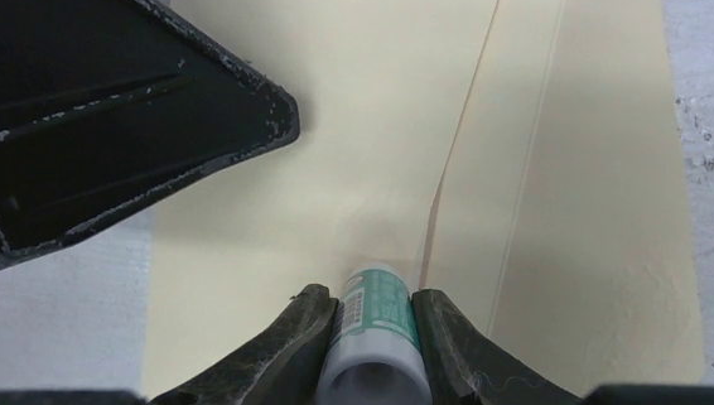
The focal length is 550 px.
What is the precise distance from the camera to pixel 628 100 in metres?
0.153

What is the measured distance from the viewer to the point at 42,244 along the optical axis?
0.352 ft

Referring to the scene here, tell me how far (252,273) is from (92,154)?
6.9 cm

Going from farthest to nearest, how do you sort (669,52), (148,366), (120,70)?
(148,366) > (669,52) > (120,70)

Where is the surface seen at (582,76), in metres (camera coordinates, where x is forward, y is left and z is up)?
(0.154, -0.064, 0.036)

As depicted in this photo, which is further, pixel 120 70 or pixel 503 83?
pixel 503 83

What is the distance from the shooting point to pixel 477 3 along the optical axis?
0.506 feet

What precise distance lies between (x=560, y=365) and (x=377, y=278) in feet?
0.237

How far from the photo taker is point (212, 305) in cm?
17.8

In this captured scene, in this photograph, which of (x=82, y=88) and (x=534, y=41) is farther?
(x=534, y=41)

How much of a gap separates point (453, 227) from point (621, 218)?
5.0 cm

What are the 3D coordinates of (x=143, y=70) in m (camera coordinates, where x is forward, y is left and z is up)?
(0.121, 0.046, 0.028)

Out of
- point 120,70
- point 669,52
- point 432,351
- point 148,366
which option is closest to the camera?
point 432,351

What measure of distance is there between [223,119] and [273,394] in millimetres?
80

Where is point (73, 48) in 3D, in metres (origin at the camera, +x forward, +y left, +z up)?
(0.111, 0.055, 0.030)

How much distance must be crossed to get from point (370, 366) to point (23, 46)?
8.7cm

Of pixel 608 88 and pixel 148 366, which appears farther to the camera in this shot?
pixel 148 366

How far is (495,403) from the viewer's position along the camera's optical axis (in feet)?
0.224

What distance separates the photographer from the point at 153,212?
17.5 centimetres

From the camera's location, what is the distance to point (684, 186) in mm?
155

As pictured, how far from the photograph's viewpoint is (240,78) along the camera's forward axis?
0.452 feet

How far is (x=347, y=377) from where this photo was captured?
99 millimetres

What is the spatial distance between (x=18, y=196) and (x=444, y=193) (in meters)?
0.107
